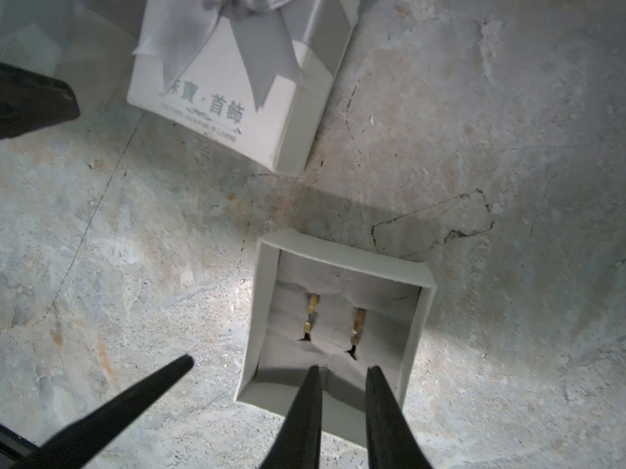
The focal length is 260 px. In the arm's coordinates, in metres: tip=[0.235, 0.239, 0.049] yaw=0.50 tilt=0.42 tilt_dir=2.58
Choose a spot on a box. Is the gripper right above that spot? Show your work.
Box: at (209, 101)
Spot straight below the gripper: (356, 337)
Gap right in the picture ≈ -0.055 m
Gap up in the picture ≈ 0.096 m
Picture right, in the arm's axes = (cos(yaw), sin(yaw)) = (cos(0.50), sin(0.50)) = (0.878, 0.479)
Picture up, in the arm's axes = (-sin(yaw), cos(yaw)) = (-0.479, 0.878)
Move = gap right · picture right + gap up · picture up = -0.055 · (0.878, 0.479) + 0.096 · (-0.479, 0.878) = (-0.094, 0.058) m
Goal = tip + move = (0.235, 0.239) + (-0.094, 0.058) = (0.141, 0.297) m
Length of the move = √((-0.094)² + 0.058²) = 0.110 m
Lined up (within 0.02 m)? 0.110 ≥ 0.02, so no
